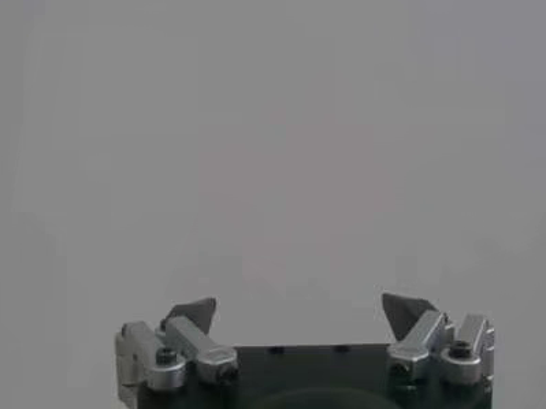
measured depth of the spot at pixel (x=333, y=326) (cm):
41.7
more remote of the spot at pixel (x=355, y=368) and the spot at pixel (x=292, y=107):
spot at pixel (x=292, y=107)
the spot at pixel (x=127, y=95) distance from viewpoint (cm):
43.5
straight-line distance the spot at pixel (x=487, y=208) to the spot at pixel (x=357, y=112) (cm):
15.9
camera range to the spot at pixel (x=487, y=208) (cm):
43.6
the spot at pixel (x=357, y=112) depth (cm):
43.7
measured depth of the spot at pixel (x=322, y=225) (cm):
43.4
